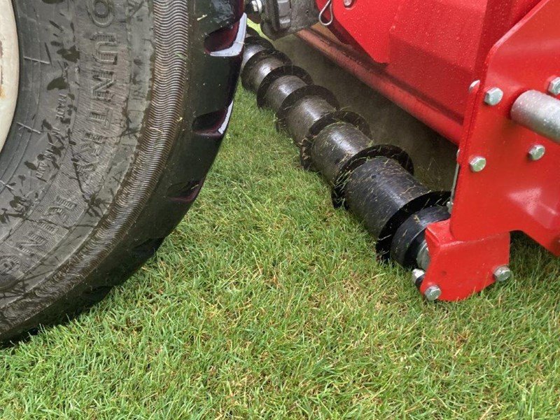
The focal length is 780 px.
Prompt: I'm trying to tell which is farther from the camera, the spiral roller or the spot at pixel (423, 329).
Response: The spiral roller

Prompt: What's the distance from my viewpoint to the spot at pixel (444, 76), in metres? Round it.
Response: About 1.6m

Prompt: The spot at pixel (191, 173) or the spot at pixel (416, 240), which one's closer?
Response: The spot at pixel (191, 173)

